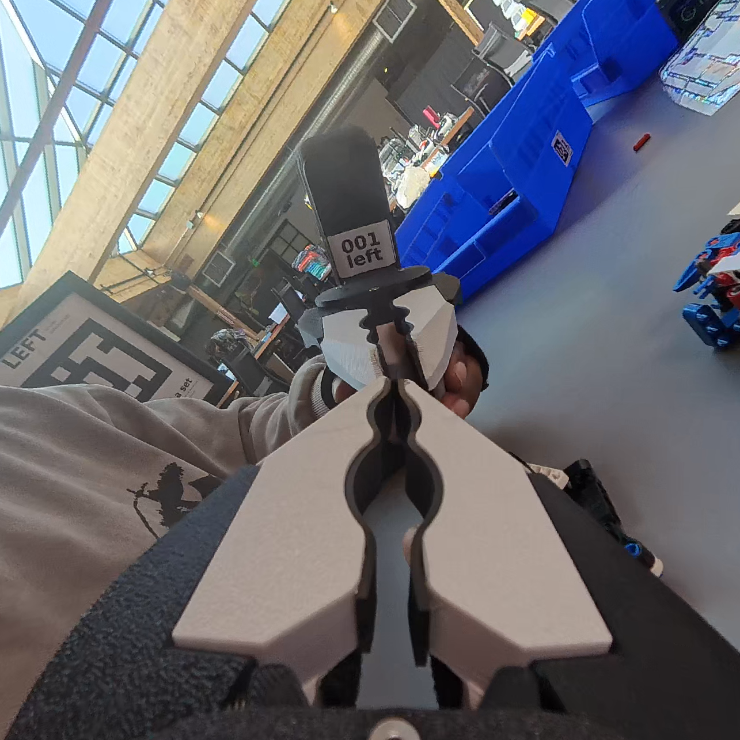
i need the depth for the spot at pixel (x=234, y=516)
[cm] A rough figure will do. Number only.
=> 8
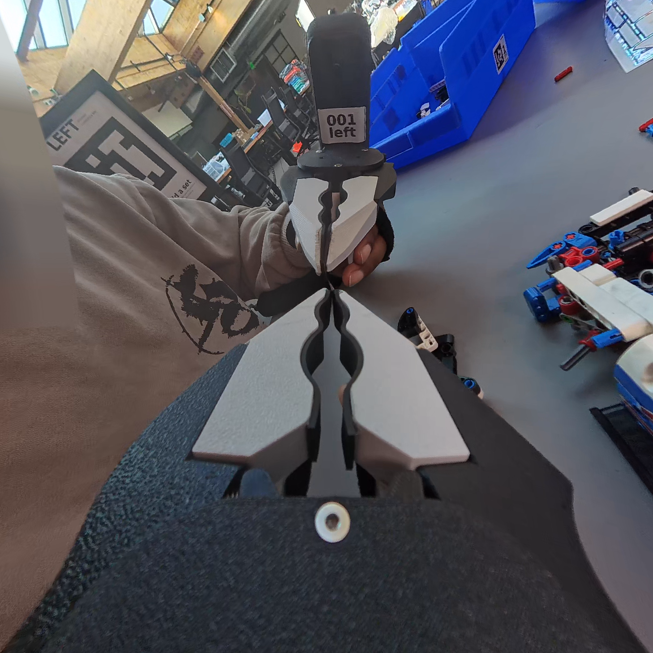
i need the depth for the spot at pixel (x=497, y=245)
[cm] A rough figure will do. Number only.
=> 22
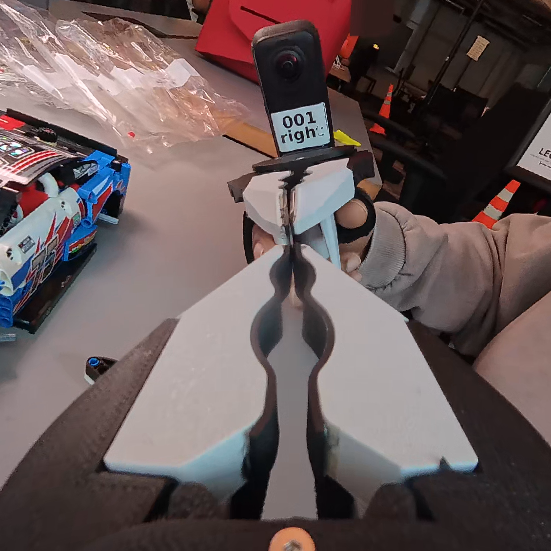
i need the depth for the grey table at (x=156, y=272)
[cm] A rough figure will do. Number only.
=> 33
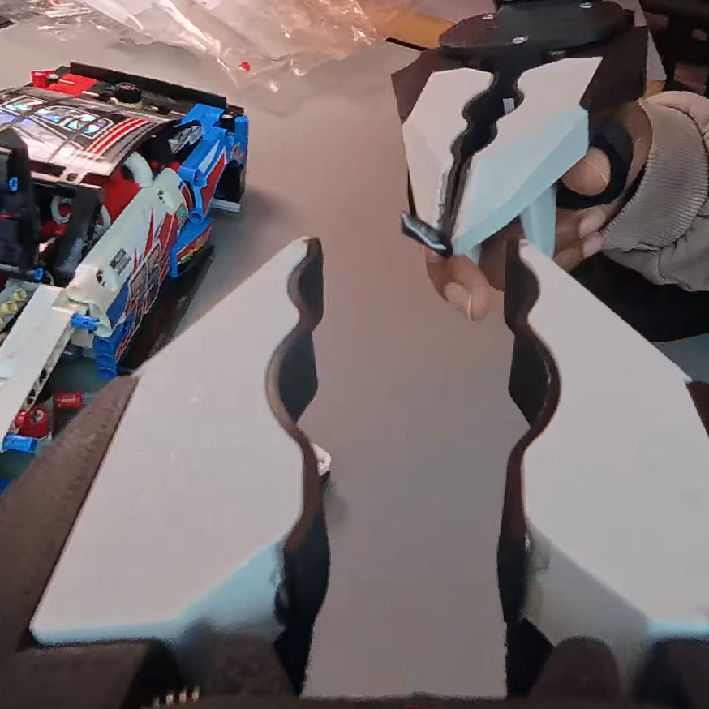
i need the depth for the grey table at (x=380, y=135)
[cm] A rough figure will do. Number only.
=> 49
